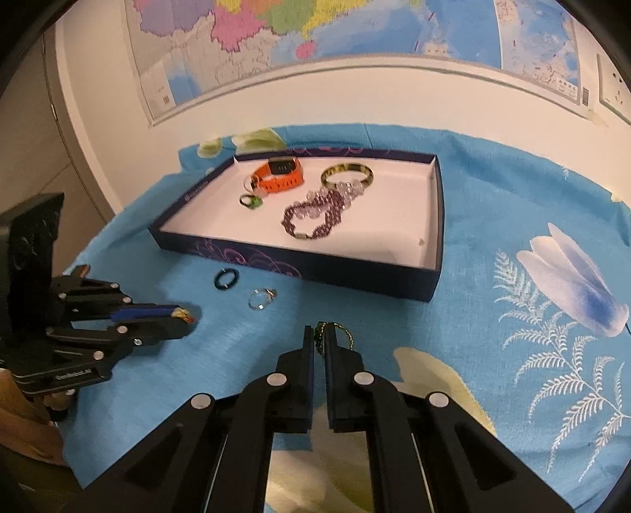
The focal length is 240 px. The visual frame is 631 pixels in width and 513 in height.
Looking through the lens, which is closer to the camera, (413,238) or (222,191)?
(413,238)

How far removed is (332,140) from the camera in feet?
1.074

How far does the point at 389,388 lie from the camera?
7.3cm

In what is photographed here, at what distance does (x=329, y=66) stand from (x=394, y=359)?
37.4 cm

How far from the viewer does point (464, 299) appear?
144mm

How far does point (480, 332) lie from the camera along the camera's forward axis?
0.126 meters

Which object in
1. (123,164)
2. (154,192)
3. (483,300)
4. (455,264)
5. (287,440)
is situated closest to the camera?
(287,440)

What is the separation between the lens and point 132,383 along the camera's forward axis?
0.449 ft

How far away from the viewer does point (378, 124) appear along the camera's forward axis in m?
0.300

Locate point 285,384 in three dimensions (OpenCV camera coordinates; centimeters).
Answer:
(-1.1, 3.8, 7.6)

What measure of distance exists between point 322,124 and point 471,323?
34.9 centimetres

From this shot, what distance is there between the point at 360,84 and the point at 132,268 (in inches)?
15.62

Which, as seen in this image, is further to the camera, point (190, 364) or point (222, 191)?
point (222, 191)

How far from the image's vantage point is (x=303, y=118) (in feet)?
1.121

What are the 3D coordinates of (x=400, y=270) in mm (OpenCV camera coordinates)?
(49, -2, 136)

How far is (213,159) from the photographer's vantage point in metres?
0.447

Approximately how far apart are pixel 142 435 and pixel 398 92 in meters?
0.457
